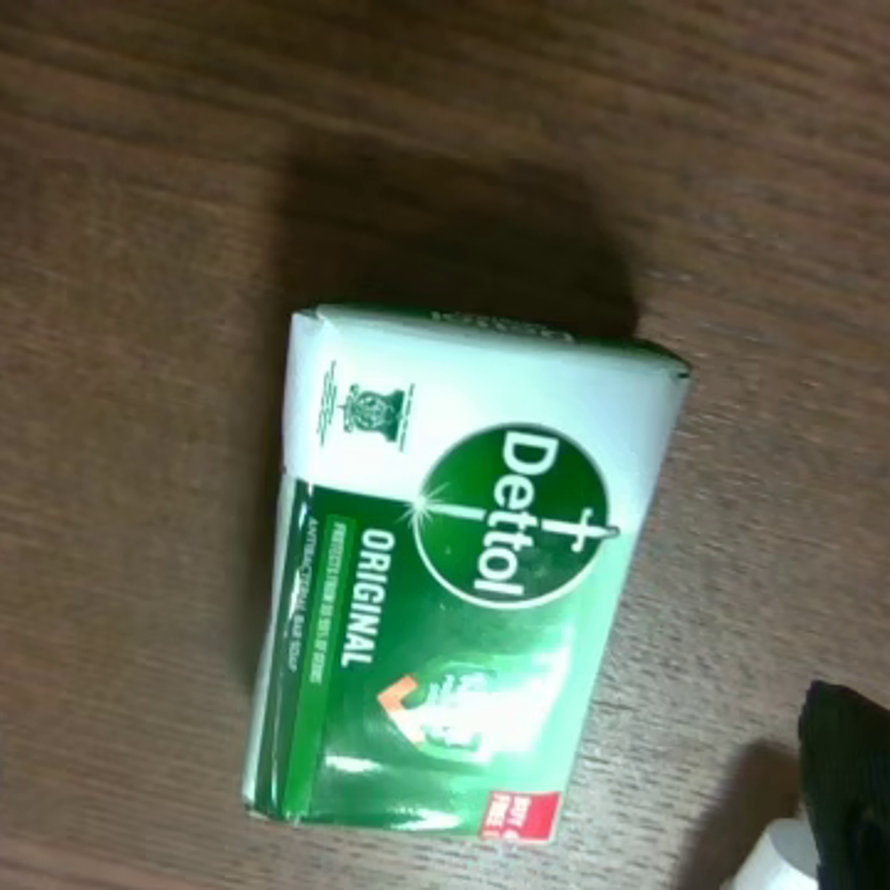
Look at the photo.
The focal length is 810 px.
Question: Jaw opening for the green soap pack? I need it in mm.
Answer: About 52 millimeters, judging by the image.

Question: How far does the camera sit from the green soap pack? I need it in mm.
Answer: That's 112 millimeters.

